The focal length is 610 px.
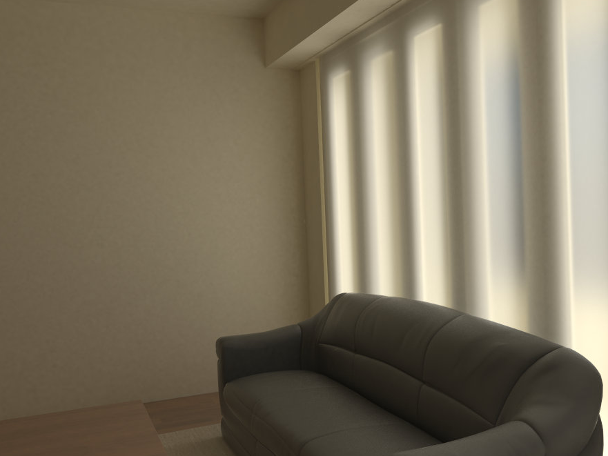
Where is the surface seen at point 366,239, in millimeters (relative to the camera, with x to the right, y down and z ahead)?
(419, 79, 4126)

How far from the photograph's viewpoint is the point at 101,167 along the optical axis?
4.55m

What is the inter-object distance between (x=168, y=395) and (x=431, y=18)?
10.9 ft

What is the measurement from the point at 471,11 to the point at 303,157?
2.35 metres

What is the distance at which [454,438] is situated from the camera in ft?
8.26

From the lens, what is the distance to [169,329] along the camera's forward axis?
475cm

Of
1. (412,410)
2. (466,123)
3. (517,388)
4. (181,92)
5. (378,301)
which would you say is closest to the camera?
(517,388)

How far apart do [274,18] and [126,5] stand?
3.64ft

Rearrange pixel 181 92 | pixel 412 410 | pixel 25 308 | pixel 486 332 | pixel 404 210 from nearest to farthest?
pixel 486 332 < pixel 412 410 < pixel 404 210 < pixel 25 308 < pixel 181 92

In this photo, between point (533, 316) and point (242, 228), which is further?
point (242, 228)

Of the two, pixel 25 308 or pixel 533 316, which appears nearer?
pixel 533 316

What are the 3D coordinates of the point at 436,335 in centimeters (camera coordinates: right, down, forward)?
(60, 48, 275)

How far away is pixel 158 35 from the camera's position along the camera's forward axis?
4.69 meters

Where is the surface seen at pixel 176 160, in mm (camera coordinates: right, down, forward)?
(-993, -526, 4760)

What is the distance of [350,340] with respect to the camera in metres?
3.43

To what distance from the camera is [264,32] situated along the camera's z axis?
16.4 feet

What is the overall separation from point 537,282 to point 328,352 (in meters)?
1.44

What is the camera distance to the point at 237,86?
4.94 m

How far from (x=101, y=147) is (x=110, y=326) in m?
1.34

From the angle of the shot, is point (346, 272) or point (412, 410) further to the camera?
point (346, 272)

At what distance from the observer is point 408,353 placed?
2881 millimetres

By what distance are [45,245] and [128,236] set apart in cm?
58

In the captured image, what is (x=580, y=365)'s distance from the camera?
7.20 feet
